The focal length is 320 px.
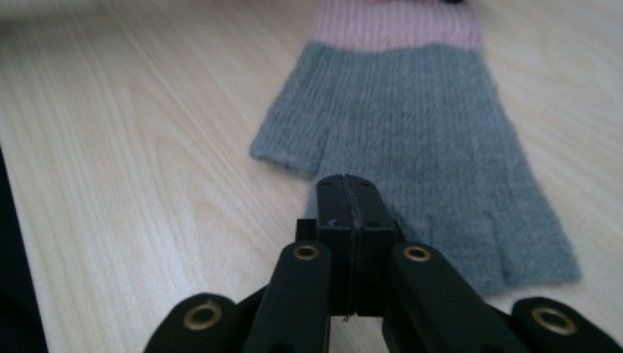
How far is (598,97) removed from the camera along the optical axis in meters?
0.14

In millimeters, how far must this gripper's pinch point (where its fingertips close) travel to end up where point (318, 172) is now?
18

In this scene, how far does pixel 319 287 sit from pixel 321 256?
0.01 m

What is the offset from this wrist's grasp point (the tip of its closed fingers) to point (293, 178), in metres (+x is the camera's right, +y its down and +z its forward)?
(-0.016, -0.008, 0.023)

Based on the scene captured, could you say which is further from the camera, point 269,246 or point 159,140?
point 159,140

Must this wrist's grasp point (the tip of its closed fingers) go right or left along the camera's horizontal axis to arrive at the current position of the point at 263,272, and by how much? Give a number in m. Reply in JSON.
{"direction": "left", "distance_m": 0.026}

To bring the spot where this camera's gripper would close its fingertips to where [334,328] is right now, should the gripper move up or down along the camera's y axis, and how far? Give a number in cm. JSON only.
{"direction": "down", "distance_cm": 4.1}

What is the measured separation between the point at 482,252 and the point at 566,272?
0.127 ft

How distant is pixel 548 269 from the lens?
109 mm

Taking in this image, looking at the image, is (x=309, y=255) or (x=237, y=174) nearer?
(x=309, y=255)

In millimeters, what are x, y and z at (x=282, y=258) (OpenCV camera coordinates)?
(-6, 18, 70)

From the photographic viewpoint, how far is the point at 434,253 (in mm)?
71

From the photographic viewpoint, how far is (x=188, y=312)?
0.190 feet

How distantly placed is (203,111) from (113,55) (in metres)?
0.08

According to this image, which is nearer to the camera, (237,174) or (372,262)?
(372,262)

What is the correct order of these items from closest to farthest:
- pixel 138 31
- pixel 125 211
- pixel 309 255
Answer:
pixel 309 255 < pixel 125 211 < pixel 138 31

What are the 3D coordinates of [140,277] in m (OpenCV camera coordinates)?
(-0.066, 0.039, 0.124)

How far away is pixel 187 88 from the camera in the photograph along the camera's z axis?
0.17m

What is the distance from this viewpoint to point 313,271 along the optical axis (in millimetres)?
65

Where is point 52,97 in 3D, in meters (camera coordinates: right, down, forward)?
(-0.141, -0.044, 0.173)

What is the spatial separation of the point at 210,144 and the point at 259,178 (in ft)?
0.10

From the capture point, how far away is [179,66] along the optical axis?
17.3 centimetres

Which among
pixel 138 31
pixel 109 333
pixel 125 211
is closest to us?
pixel 109 333

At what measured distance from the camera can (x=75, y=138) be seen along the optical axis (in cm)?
15.8

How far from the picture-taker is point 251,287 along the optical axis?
11.8cm

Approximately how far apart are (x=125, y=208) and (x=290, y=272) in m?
0.11

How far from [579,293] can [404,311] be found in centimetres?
8.3
